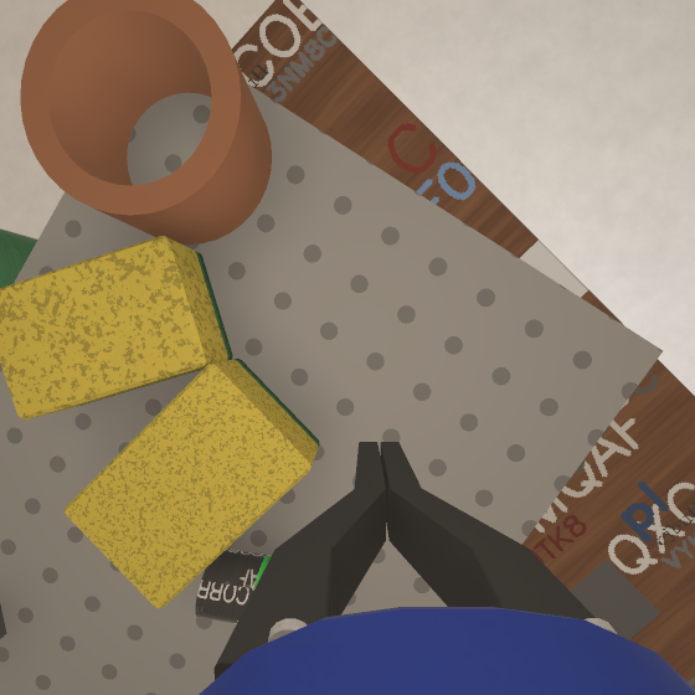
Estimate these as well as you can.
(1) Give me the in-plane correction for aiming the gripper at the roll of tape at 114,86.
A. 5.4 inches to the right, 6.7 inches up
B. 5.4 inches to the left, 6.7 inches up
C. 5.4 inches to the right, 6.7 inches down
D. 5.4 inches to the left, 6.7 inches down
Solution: B. 5.4 inches to the left, 6.7 inches up
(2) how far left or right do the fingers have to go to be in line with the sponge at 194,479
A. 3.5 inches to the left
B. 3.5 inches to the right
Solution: A. 3.5 inches to the left
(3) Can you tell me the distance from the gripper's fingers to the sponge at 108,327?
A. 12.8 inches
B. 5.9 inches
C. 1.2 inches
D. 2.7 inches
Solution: B. 5.9 inches
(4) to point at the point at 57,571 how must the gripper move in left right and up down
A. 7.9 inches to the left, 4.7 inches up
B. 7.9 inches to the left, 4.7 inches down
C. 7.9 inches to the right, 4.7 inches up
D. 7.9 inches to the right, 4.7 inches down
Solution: B. 7.9 inches to the left, 4.7 inches down
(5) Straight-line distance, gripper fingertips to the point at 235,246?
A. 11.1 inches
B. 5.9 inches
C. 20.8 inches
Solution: B. 5.9 inches
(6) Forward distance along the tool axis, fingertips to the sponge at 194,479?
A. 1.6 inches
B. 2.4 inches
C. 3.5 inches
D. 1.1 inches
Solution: A. 1.6 inches
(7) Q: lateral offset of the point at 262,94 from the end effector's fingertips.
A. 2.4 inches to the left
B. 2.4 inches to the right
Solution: A. 2.4 inches to the left
